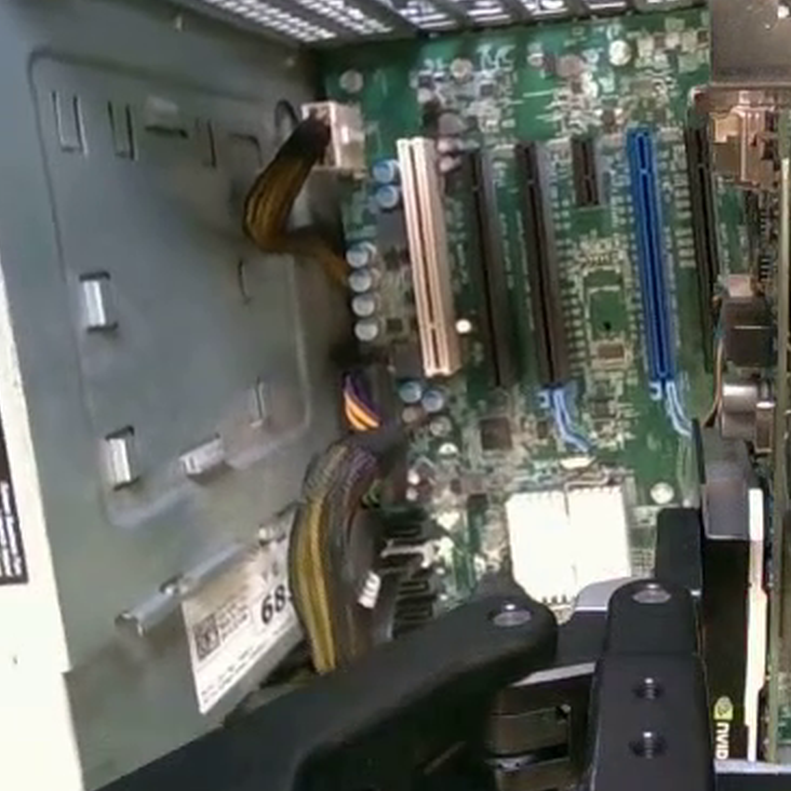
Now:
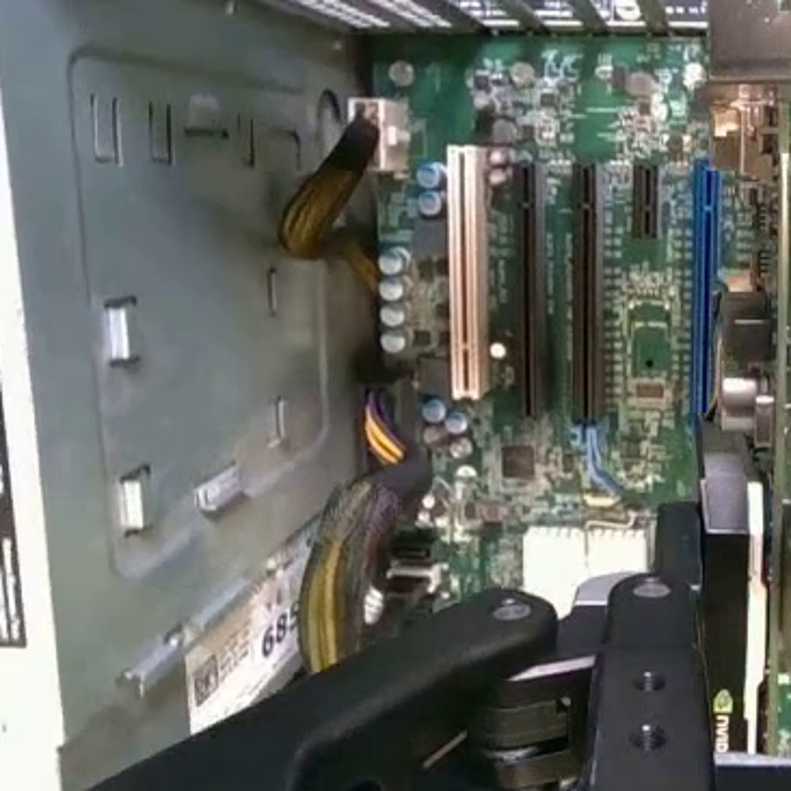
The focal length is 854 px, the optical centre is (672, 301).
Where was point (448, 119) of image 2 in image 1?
[398, 119]
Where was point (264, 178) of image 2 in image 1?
[227, 178]
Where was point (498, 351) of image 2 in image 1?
[463, 327]
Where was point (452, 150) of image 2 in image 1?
[402, 144]
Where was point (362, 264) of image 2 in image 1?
[330, 260]
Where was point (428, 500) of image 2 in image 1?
[413, 476]
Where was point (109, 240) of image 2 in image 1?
[79, 221]
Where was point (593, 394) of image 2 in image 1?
[557, 360]
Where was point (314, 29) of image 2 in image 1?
[265, 44]
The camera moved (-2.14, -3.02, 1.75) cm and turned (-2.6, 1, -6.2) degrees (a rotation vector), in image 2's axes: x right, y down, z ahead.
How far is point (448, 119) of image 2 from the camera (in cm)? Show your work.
In image 1: (398, 119)
Lens distortion: small
With the camera's turn undone = (398, 119) rotated by (2.6, -1, 6.2) degrees = (402, 47)
Parallax in y = 47 − 119 = -72 px
Pixels from centre = 47 − 301 = -254 px
Depth = (focal length × move down − pixels from centre × move ahead) / parallax = (854 × (-3.02) − (-254) × 1.75) / (-72) = (-2579.08 − (-444.5)) / (-72) = -2134.58 / (-72) = 29.6 cm
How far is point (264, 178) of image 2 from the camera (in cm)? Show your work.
In image 1: (227, 178)
Lens distortion: small
With the camera's turn undone = (227, 178) rotated by (2.6, -1, 6.2) degrees = (222, 88)
Parallax in y = 88 − 178 = -90 px
Pixels from centre = 88 − 301 = -213 px
Depth = (focal length × move down − pixels from centre × move ahead) / parallax = (854 × (-3.02) − (-213) × 1.75) / (-90) = (-2579.08 − (-372.75)) / (-90) = -2206.33 / (-90) = 24.5 cm
